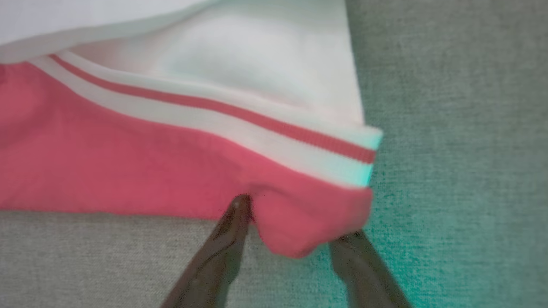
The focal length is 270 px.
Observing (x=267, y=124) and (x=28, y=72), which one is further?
(x=28, y=72)

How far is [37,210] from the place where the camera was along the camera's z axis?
0.409 ft

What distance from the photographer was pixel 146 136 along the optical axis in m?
0.11

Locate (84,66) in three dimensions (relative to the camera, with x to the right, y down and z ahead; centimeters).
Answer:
(-7.7, -3.6, 11.2)

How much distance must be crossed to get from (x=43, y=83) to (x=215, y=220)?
0.330ft

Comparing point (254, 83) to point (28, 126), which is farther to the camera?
point (28, 126)

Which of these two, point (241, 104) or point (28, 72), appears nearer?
point (241, 104)

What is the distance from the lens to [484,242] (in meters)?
0.09

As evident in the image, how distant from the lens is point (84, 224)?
11.9cm

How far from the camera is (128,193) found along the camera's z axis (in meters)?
0.12

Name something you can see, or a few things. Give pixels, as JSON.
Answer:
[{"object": "white striped sleeve band", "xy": [261, 126]}]

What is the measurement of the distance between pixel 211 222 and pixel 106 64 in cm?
7.6

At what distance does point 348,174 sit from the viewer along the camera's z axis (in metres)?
0.08

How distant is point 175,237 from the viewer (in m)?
0.11

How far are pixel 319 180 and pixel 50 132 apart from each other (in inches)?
4.98

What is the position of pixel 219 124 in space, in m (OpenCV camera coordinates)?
(-0.020, -0.011, 0.097)

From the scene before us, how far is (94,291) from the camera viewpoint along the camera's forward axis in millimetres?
116

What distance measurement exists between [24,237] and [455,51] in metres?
0.20
